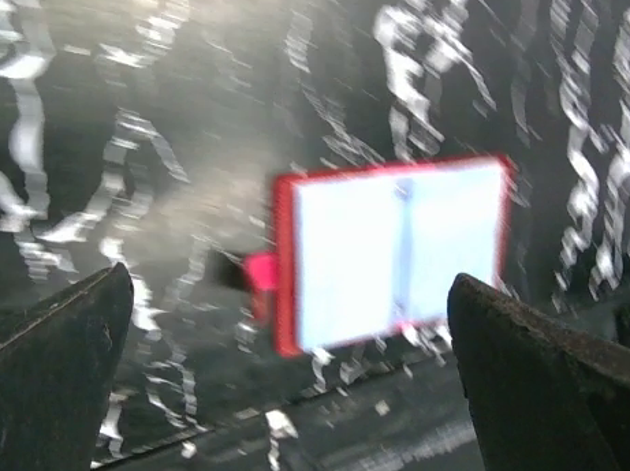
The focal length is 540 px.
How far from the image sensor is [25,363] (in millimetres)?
90

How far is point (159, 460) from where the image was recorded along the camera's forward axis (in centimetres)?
29.8

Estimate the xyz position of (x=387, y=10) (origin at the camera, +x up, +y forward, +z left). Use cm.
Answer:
(12.1, 28.4, -3.9)

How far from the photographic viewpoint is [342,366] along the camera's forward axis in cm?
33.3

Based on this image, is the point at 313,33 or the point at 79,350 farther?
the point at 313,33

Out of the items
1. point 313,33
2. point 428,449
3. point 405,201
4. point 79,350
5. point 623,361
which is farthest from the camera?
point 428,449

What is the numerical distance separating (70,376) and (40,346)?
0.051 feet

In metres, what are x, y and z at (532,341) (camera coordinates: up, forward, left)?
(-0.019, 0.098, -0.039)

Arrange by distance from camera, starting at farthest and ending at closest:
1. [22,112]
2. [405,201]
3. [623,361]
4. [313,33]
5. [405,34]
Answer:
[405,201]
[405,34]
[313,33]
[22,112]
[623,361]

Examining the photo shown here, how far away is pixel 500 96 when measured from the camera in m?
0.331

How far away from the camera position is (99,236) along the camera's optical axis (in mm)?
251

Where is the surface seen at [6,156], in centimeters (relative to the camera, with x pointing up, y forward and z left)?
(3.4, 22.5, 13.4)

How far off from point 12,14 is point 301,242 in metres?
0.169

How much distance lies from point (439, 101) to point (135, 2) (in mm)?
175

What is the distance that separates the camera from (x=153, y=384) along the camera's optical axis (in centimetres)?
28.3

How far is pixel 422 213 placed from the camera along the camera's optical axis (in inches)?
12.65

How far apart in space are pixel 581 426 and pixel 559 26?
32.2 cm

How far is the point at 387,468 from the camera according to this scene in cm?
37.2

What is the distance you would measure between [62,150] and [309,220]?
0.126 m

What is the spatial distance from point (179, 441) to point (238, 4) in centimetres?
23.5

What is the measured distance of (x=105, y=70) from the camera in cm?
23.3

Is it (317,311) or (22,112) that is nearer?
(22,112)

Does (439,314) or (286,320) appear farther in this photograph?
(439,314)
